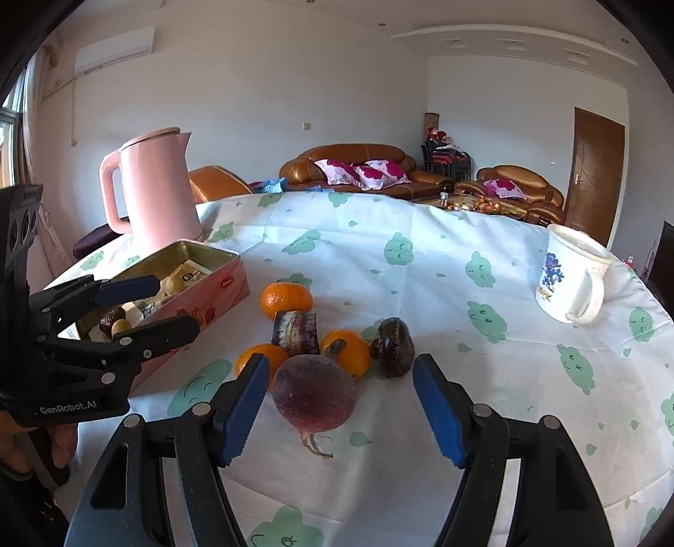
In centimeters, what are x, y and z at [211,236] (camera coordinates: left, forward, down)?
(24.9, 45.0, -10.4)

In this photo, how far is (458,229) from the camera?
352mm

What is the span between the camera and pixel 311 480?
0.398 feet

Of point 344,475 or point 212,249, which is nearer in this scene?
point 344,475

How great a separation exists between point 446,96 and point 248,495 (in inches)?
196.74

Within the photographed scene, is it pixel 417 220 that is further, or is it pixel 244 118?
pixel 244 118

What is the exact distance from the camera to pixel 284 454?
0.444 feet

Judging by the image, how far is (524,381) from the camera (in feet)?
0.551

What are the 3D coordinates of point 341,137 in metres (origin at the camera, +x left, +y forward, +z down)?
(-0.016, 2.888, -1.944)

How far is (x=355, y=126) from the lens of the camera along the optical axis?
2933 mm

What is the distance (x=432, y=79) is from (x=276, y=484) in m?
5.201

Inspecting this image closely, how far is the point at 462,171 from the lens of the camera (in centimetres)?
345.3

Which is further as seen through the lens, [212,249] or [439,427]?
[212,249]

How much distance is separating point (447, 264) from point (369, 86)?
145.26 inches

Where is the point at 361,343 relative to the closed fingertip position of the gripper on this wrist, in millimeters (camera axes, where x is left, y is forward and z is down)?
(-14, 52, 2)

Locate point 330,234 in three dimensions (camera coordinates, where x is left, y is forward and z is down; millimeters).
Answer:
(15, 397, -86)

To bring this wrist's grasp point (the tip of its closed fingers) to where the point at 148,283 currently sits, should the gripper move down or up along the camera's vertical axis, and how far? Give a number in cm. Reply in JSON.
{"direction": "up", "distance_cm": 4.2}

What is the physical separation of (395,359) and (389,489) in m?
0.090

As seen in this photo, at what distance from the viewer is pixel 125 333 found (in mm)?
95

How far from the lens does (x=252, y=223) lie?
438 mm

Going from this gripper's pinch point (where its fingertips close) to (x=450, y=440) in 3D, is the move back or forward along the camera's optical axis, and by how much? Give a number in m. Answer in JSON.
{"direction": "back", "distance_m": 0.062}

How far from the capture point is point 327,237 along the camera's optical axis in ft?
1.302

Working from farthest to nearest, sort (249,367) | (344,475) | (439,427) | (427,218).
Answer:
(427,218) > (344,475) > (249,367) > (439,427)

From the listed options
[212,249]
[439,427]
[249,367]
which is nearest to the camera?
[439,427]

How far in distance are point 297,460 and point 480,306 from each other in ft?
0.781

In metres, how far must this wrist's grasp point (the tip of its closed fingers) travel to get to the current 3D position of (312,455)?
0.068

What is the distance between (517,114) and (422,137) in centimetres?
178.4
